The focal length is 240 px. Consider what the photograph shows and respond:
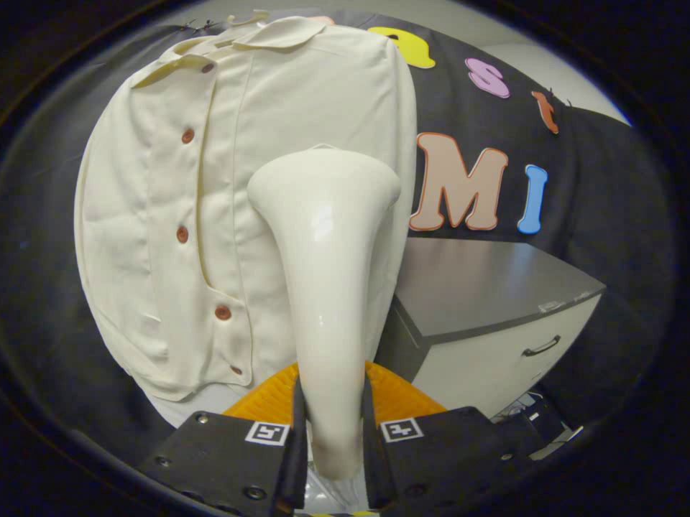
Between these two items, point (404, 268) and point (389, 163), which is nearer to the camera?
point (389, 163)

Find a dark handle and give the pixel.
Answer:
(542, 349)

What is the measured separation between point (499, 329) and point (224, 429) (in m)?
0.258

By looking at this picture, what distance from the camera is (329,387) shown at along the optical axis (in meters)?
0.099

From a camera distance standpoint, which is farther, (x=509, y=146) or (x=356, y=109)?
(x=509, y=146)

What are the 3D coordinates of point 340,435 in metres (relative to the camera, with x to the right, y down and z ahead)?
(-0.001, 0.108, 0.090)

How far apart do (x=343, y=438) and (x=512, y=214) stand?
85.3 cm

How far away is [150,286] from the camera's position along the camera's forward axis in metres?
0.175

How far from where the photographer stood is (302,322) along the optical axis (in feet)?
0.369

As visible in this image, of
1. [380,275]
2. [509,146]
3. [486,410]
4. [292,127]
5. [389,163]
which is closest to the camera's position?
[292,127]

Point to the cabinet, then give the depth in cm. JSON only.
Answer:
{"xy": [489, 323], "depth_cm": 19.6}

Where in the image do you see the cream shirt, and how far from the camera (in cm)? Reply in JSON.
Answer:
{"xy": [172, 201], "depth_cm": 16.0}

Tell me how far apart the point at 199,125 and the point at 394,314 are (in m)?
0.287

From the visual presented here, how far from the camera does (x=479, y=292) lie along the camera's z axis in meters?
0.258

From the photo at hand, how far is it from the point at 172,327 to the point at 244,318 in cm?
8.9

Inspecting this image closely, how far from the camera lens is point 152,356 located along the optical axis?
0.191 metres

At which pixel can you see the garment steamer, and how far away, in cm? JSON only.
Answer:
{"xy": [327, 287], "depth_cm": 11.3}

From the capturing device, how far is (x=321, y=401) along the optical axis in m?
0.097

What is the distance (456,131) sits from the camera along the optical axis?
50.7cm

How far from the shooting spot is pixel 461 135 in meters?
0.513

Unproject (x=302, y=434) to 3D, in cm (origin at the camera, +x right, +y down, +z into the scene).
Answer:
(-1.6, 7.8, 6.5)
